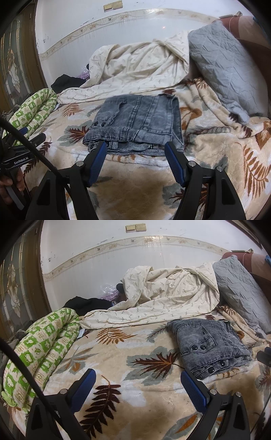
camera to the pants at x=208, y=345 distance pls
Give it in centimetres.
Answer:
The pants at x=208, y=345 is at a depth of 20.9 cm.
What's the camera-distance offset of point x=163, y=282 beyond point x=159, y=357? Give it in centimetres.
Answer:
In this image, point x=163, y=282 is behind point x=159, y=357 by roughly 24.4 cm.
Determine whether point x=104, y=390 is positioned farther from the camera than point x=103, y=350.
Answer:
No
What's the spatial distance between point x=103, y=350 and point x=163, y=282? Give it in centimetres.
Answer:
A straight line from point x=103, y=350 to point x=163, y=282 would be 48.2 cm long.
